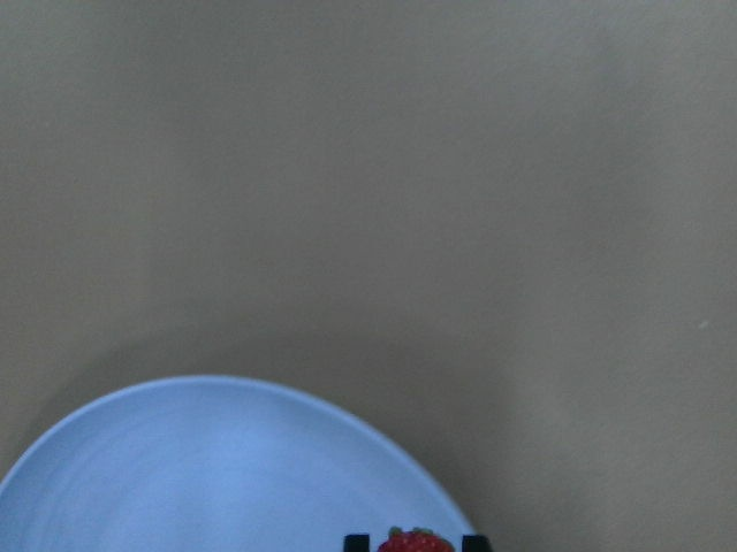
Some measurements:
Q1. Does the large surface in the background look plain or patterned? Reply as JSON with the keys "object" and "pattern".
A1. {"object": "background surface", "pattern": "plain"}

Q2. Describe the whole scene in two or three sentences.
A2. A round, light blue plate sits on a plain grey-brown surface, partly cut off by the edge of the photo. A small red object with a bit of green on top shows at the bottom edge, between two dark gripper tips. The rest of the surface is mostly empty, and the picture is dim and a little blurry.

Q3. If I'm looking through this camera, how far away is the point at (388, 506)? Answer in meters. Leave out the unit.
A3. 0.216

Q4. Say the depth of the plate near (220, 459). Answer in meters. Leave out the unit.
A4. 0.231

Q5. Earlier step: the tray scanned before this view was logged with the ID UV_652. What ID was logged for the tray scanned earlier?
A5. The tray was logged with the ID UV_652.

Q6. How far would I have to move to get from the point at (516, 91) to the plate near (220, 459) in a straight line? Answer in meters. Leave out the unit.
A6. 0.198

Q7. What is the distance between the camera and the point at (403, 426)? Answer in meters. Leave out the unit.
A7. 0.222

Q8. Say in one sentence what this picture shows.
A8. It is a wrist-camera view of a blue plate on a grey-brown surface, with a small red and green item between dark gripper tips at the bottom.

